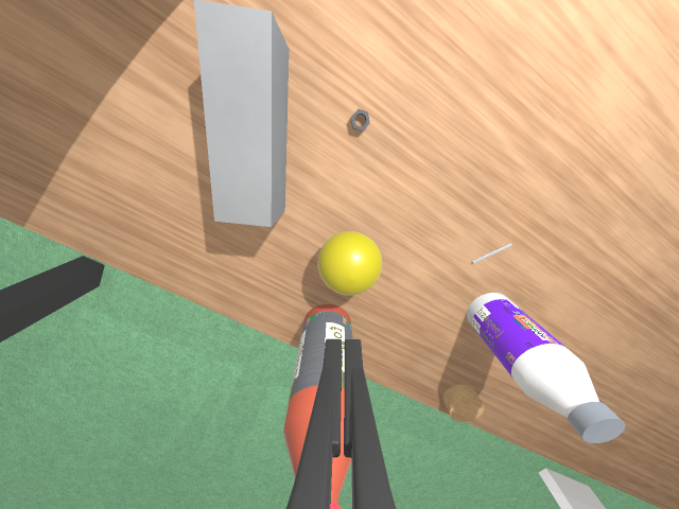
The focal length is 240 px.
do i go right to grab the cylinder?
yes

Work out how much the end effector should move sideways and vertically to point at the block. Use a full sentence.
To point right at the block, I need to shift 7 centimeters left and 10 centimeters up.

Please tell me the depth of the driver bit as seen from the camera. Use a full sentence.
The driver bit sits 28 centimeters from the camera.

